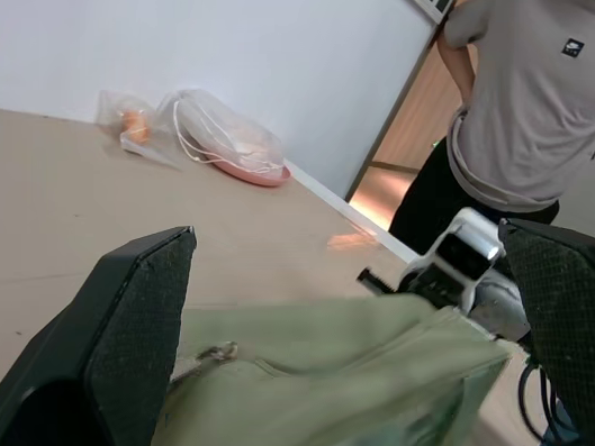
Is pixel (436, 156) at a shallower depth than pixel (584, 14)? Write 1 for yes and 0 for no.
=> 0
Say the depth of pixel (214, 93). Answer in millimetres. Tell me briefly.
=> About 881 mm.
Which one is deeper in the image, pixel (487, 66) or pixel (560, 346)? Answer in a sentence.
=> Pixel (487, 66) is deeper.
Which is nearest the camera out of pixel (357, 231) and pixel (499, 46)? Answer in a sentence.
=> Pixel (357, 231) is nearer.
